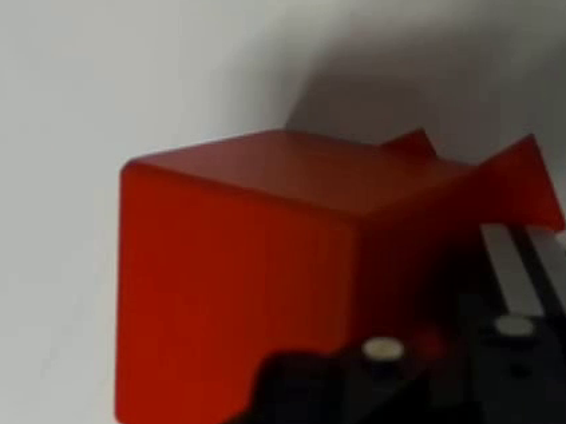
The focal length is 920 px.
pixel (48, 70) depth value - 23.7 centimeters
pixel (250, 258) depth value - 14.4 centimeters
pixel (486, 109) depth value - 17.1 centimeters
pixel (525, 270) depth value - 14.5 centimeters
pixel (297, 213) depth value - 13.7 centimeters
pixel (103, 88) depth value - 22.7 centimeters
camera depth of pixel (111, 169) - 23.1 centimeters
